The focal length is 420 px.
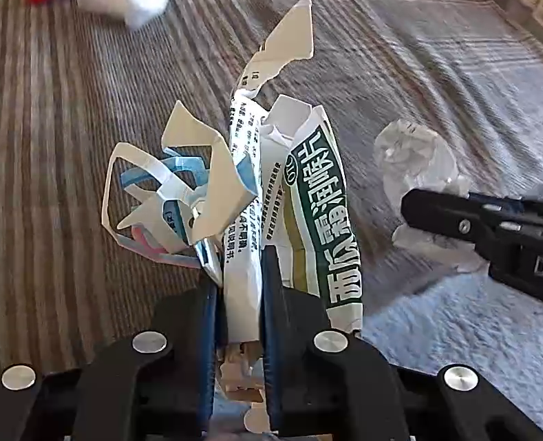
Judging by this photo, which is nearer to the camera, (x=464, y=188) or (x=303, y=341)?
(x=303, y=341)

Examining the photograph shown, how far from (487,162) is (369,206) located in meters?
0.105

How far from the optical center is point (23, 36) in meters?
0.209

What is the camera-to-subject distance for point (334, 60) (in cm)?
26.4

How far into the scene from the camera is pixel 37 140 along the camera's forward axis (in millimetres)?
177

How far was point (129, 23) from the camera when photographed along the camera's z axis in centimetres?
22.9

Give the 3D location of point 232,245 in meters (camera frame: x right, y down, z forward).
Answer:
(-0.010, 0.006, 0.108)

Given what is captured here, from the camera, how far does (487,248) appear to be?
0.132 metres

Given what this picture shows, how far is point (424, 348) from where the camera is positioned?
1.977 feet

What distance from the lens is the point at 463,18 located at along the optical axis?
367 mm

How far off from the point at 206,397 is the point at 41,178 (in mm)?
142

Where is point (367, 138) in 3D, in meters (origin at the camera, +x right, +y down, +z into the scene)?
(0.054, -0.045, 0.233)

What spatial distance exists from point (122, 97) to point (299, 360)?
0.572 ft

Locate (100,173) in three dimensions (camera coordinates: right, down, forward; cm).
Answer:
(-7.6, -2.0, 17.8)

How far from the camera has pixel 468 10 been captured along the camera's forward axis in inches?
15.04

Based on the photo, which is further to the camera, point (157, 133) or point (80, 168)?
point (157, 133)

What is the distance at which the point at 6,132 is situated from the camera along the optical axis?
0.574 feet

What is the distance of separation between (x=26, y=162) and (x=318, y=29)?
21.6 centimetres

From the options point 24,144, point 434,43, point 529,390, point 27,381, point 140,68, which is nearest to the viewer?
point 27,381

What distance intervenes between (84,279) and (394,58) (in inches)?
9.86

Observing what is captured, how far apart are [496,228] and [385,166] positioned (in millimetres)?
78

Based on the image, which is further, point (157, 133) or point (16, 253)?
point (157, 133)

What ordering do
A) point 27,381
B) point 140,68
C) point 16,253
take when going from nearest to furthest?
point 27,381, point 16,253, point 140,68
